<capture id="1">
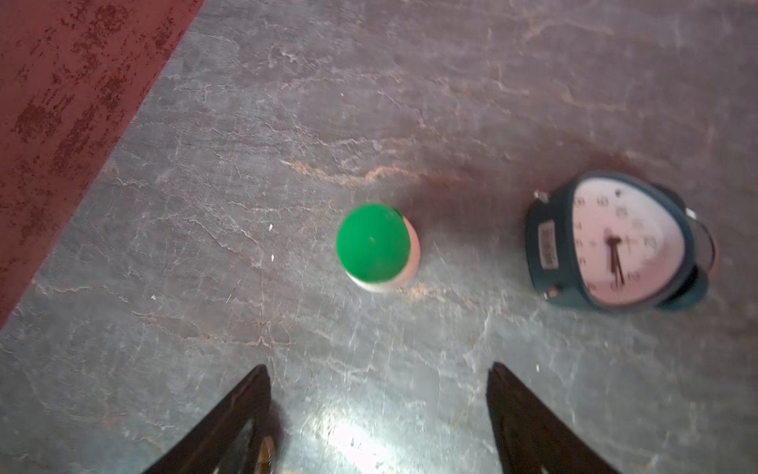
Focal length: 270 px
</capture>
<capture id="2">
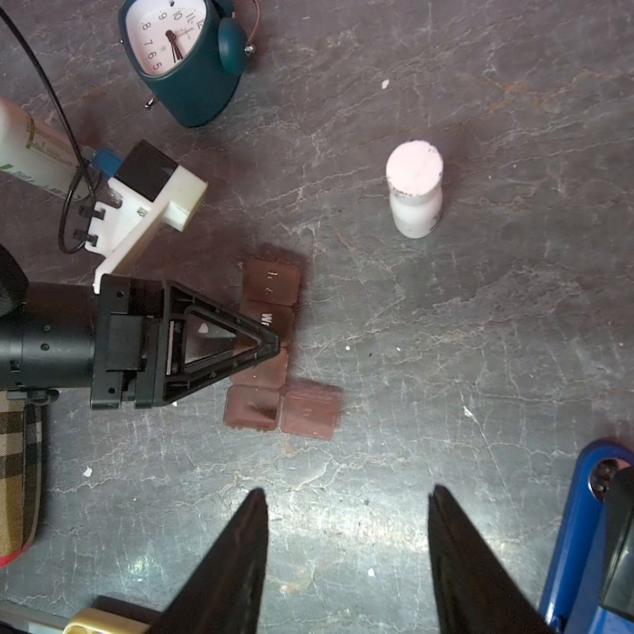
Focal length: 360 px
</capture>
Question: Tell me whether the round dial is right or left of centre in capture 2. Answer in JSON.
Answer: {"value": "left"}

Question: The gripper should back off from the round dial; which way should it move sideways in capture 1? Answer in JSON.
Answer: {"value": "left"}

